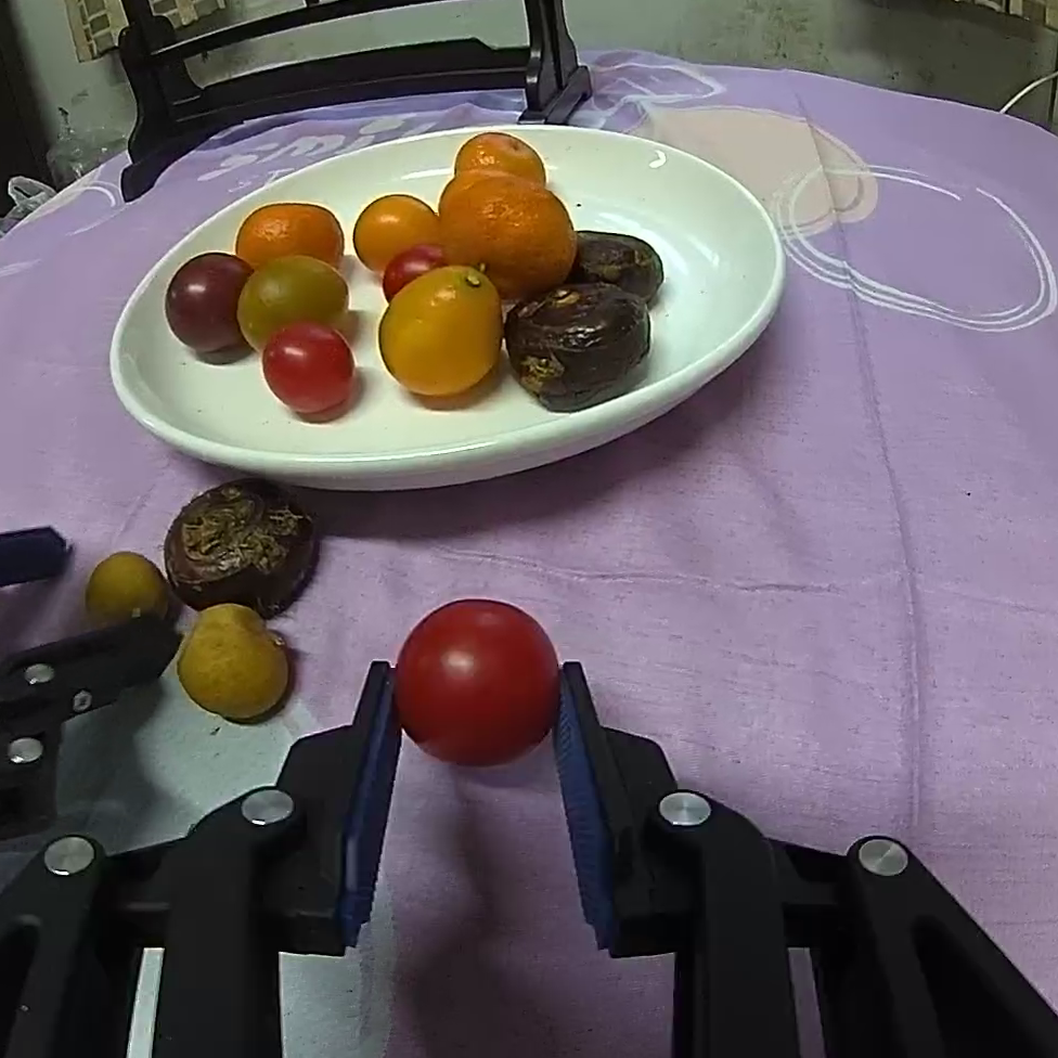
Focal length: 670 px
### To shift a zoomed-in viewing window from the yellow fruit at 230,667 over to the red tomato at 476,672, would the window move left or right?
Right.

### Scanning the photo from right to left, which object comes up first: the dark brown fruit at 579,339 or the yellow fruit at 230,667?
The dark brown fruit.

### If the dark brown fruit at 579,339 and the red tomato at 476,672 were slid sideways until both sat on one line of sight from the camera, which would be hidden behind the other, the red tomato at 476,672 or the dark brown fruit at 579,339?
The dark brown fruit.

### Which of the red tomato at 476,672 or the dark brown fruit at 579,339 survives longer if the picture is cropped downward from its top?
The red tomato.

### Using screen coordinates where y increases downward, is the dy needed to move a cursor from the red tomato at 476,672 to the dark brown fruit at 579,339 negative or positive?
Negative.

